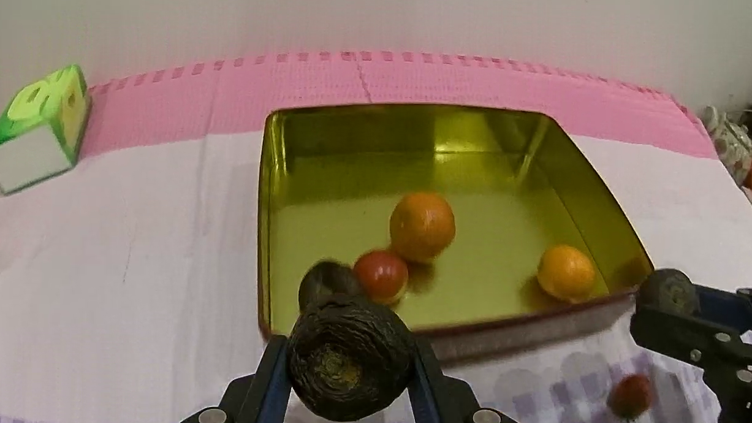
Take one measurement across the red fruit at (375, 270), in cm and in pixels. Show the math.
Physical span ≈ 3.1 cm
Opposite edges: (358, 259), (404, 291)
Span in the image = sqrt((404 - 358)^2 + (291 - 259)^2) = 56 px
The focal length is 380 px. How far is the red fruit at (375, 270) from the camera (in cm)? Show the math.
Distance = focal length * physical span / span in the image = 380 * 3.1 / 56 = 21.0 cm
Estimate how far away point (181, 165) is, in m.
0.29
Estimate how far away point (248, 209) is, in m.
0.26
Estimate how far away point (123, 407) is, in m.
0.17
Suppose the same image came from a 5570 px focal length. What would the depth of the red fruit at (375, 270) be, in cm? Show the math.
Distance = focal length * physical span / span in the image = 5570 * 3.1 / 56 = 308.3 cm
